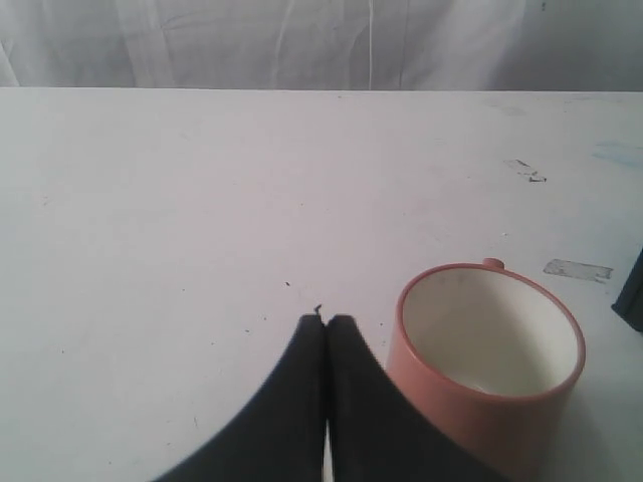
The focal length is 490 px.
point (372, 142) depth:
59 cm
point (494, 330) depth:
26 cm
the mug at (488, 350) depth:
28 cm
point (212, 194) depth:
48 cm
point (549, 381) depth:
24 cm
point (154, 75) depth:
81 cm
